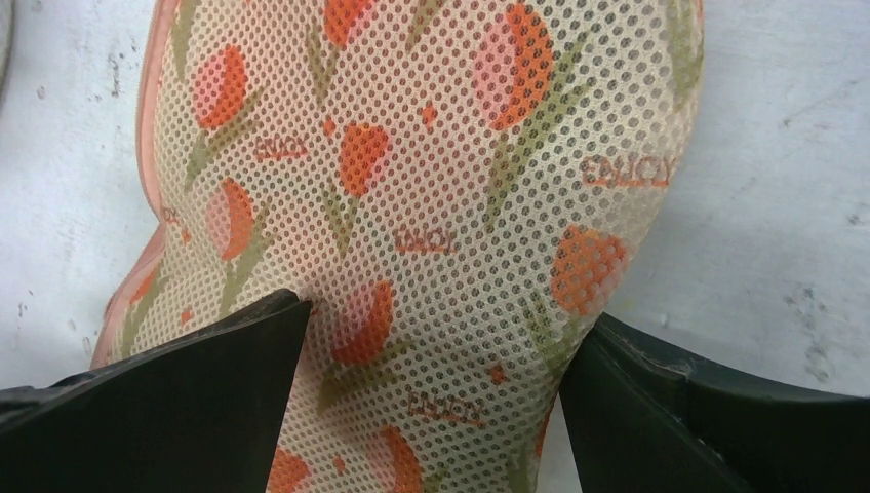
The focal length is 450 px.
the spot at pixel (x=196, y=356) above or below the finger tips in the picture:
Below.
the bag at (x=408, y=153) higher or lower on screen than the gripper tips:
Higher.
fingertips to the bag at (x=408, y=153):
5 centimetres.
